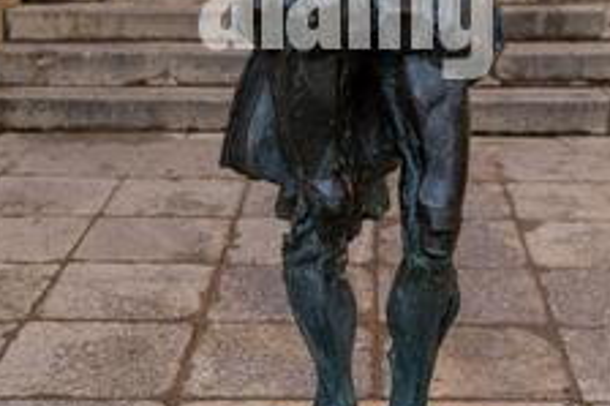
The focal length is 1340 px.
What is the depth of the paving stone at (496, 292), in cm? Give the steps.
Opposite edges: (460, 295), (542, 298)
Real size ≈ 27.6 cm
Size in the image = √((542 - 460)² + (298 - 295)²) = 82 px
Distance from the camera = focal length × real size / size in the image = 1340 × 27.6 / 82 = 451.0 cm
